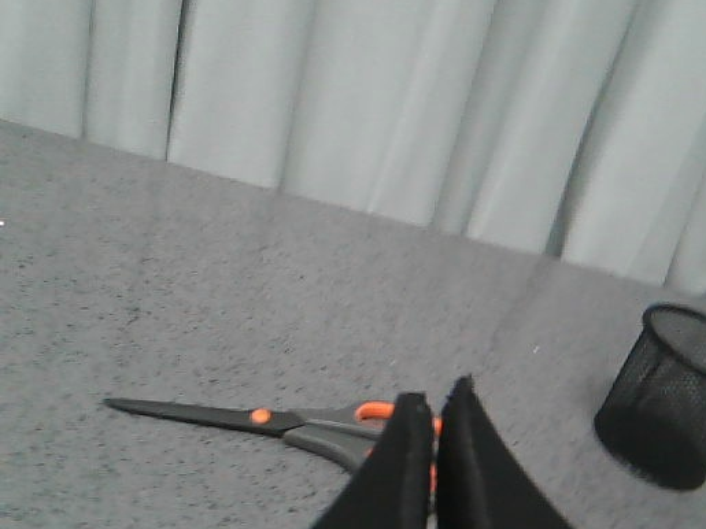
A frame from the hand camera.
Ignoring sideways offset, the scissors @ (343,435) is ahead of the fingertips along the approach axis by 22.7 centimetres.
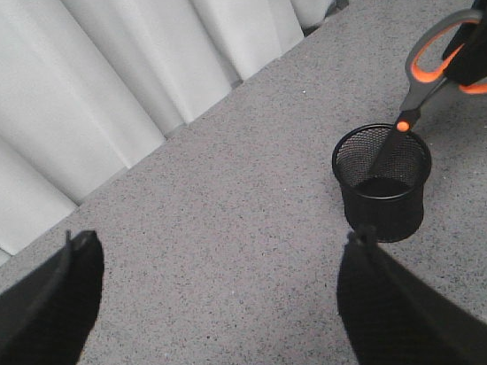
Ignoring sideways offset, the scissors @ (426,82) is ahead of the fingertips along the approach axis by 24.5 centimetres.
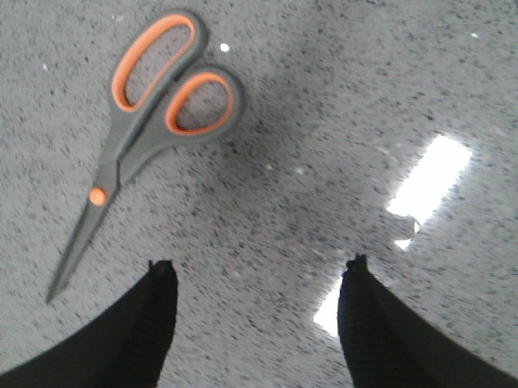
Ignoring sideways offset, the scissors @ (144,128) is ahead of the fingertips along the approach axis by 13.6 centimetres.
